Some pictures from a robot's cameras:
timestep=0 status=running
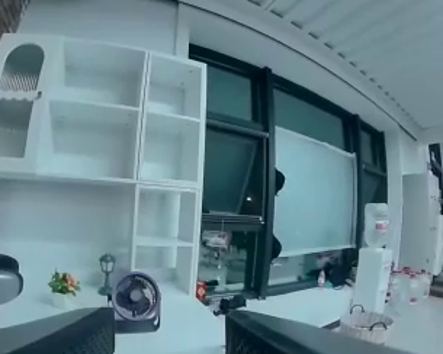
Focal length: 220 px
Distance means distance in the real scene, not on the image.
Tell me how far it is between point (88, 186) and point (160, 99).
0.63 m
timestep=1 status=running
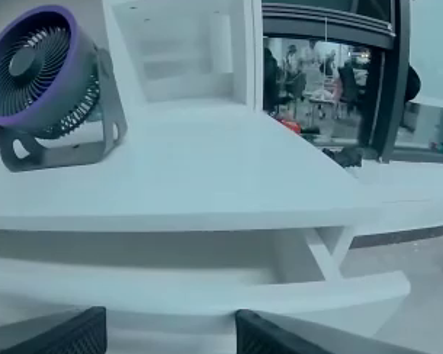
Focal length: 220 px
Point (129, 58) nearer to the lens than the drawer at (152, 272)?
No
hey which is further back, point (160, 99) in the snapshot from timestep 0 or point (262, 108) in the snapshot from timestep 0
Point (262, 108) in the snapshot from timestep 0
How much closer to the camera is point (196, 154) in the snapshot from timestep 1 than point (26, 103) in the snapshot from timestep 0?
0.42 m
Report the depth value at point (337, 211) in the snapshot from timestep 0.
2.63 m
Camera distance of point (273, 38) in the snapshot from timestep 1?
1.05 m
